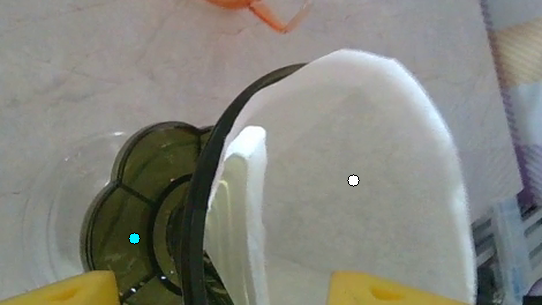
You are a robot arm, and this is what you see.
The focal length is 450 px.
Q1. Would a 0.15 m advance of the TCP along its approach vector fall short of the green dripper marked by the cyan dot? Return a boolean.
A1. False

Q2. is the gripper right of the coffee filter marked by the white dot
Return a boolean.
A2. False

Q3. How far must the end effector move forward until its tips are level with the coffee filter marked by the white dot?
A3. 0.060 m

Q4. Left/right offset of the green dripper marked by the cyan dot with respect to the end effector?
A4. Left by 0.032 m

